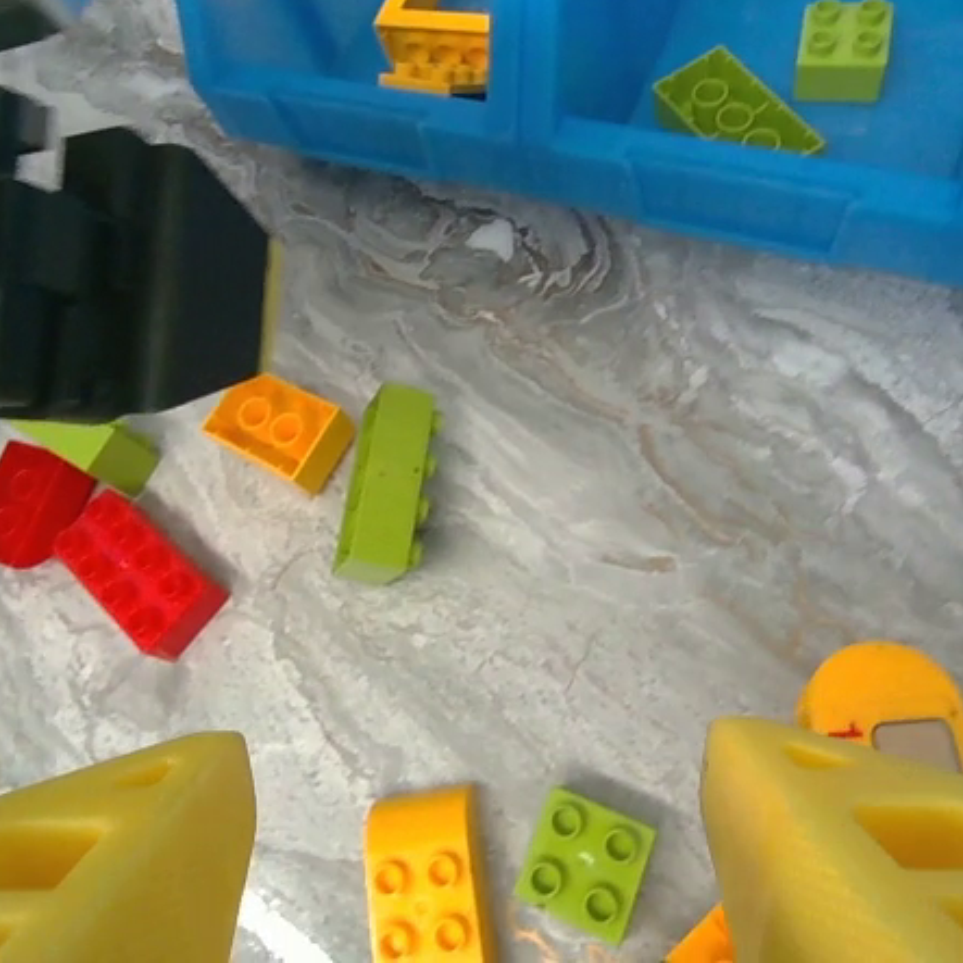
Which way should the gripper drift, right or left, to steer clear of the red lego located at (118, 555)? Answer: right
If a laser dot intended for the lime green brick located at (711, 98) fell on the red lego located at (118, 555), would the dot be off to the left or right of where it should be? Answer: left
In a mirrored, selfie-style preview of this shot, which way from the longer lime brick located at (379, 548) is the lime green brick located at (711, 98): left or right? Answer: left
